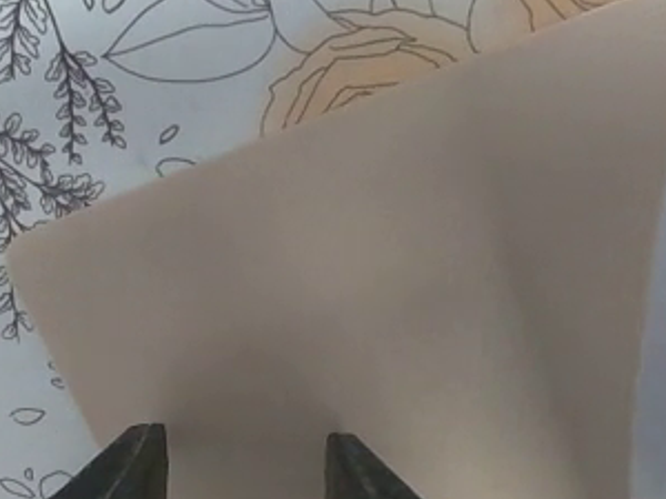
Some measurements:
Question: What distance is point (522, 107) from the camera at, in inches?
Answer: 5.2in

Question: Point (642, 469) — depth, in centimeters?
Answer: 14.9cm

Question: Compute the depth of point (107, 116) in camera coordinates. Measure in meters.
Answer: 0.135m

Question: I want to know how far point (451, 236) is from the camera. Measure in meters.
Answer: 0.139m

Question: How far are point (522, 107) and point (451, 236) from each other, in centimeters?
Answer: 2.1cm

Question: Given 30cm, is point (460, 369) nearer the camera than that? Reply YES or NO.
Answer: YES

